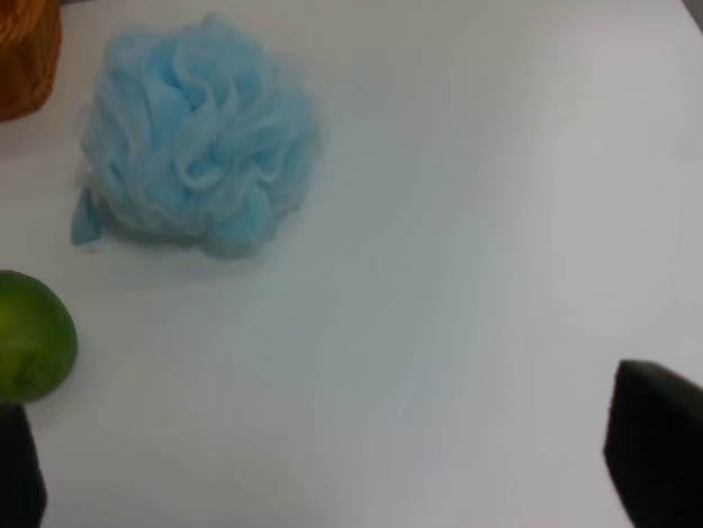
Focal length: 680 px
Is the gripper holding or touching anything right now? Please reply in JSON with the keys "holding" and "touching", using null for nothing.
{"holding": null, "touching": null}

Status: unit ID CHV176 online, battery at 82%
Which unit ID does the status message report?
CHV176

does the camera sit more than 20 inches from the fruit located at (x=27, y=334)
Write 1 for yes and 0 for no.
0

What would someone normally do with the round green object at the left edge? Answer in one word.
Eating

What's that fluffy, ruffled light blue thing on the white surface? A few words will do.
a mesh bath pouf

